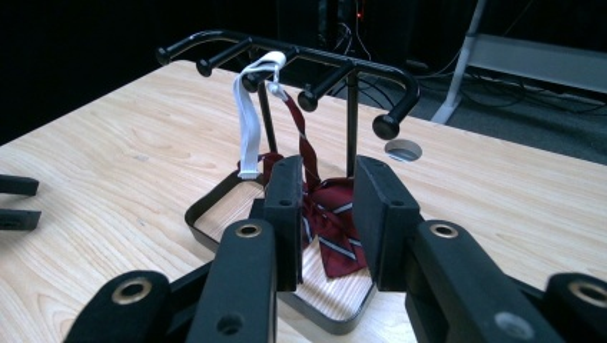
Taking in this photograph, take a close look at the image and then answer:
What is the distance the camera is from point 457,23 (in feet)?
5.520

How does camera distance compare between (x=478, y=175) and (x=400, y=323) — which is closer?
(x=400, y=323)

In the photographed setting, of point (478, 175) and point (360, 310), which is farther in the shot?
point (478, 175)

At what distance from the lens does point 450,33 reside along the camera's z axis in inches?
68.22

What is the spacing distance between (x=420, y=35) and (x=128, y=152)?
190.1cm

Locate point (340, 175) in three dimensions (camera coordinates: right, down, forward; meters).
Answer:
(0.047, 0.005, 0.396)

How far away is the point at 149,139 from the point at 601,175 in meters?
0.607

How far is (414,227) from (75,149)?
54.9 cm

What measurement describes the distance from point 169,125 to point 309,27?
1.249m

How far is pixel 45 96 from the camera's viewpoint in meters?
1.069

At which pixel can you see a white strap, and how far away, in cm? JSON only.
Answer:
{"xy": [251, 113], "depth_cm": 21.0}

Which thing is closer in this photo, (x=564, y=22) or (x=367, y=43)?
(x=564, y=22)

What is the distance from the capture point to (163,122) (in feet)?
1.685

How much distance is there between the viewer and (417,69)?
196.6cm

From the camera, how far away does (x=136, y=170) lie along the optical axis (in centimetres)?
42.5

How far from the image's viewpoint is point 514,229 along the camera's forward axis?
32.0 cm

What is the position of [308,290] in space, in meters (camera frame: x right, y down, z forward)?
(0.005, 0.106, 0.274)

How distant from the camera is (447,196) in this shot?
0.358 meters
